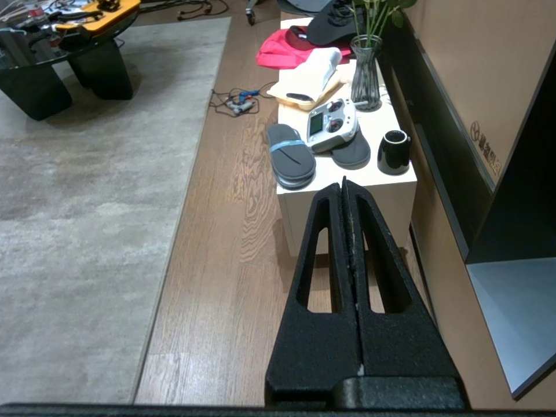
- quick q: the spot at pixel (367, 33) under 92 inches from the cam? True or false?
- True.
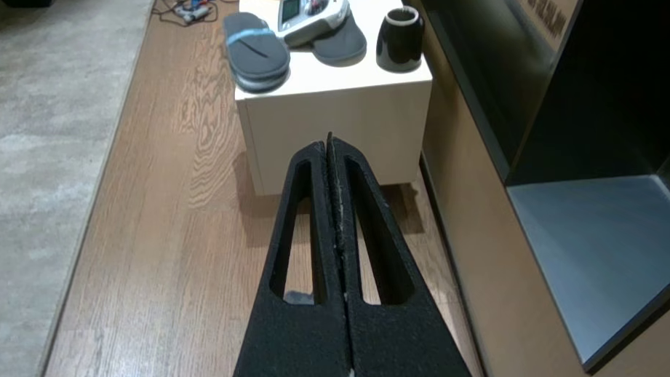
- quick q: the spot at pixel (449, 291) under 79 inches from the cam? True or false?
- True.
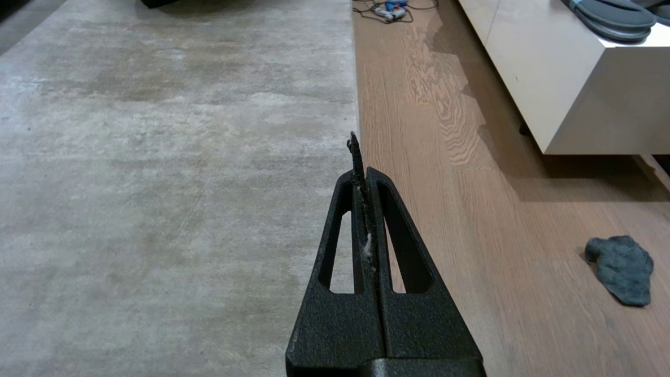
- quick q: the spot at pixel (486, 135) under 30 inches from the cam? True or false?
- False.
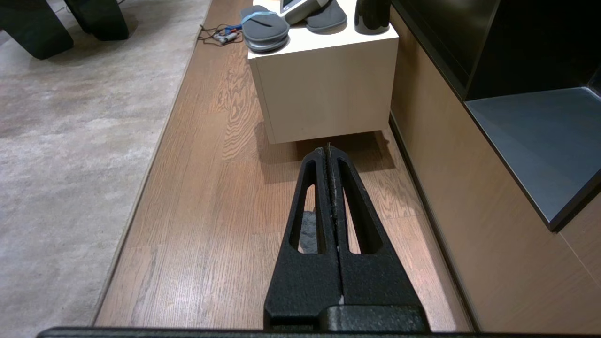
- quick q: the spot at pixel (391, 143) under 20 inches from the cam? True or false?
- False.
